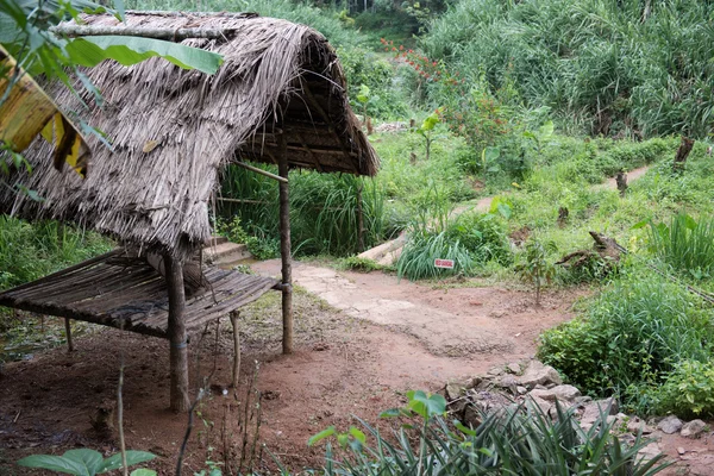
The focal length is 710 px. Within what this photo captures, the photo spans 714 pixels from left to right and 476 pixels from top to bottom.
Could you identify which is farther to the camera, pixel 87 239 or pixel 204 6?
pixel 204 6

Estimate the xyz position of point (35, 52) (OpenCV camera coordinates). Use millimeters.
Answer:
(-925, -532, 2053)

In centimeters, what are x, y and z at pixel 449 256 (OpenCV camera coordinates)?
(105, 21, 815)

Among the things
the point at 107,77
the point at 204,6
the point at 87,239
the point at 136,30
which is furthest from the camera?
the point at 204,6

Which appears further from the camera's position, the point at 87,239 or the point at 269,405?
the point at 87,239

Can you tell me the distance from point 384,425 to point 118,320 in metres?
1.84

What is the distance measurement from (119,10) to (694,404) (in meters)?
4.04

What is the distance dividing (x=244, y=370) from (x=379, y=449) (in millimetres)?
2615

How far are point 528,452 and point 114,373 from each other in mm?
3602

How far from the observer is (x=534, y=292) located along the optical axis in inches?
286

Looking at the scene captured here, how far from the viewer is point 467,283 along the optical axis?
7730 mm

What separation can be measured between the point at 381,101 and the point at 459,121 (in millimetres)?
4719

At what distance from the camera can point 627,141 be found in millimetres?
12094

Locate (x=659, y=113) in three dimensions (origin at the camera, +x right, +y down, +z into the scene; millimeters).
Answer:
(5187, -2130, 12234)

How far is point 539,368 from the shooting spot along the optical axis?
5.32 meters

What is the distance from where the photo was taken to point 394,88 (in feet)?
58.2

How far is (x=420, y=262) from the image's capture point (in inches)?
320

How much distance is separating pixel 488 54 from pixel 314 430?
12727 millimetres

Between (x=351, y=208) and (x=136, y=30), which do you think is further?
(x=351, y=208)

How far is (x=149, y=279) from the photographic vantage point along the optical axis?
17.5 feet

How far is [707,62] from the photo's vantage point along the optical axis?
41.2 ft

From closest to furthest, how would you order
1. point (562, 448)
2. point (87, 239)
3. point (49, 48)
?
1. point (49, 48)
2. point (562, 448)
3. point (87, 239)

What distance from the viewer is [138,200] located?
4051mm
